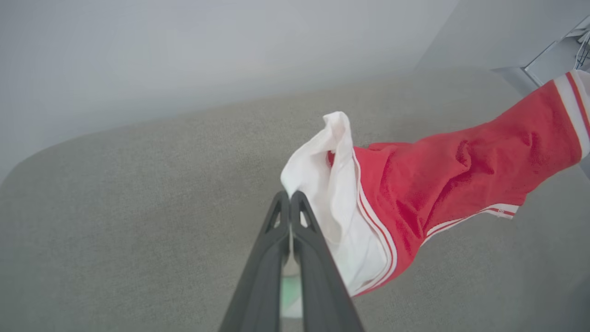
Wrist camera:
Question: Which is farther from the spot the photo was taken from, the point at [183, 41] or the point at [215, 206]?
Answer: point at [183, 41]

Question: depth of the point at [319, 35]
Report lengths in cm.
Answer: 48.3

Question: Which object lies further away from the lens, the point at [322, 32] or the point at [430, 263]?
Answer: point at [322, 32]

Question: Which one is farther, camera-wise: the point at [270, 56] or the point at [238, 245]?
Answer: point at [270, 56]

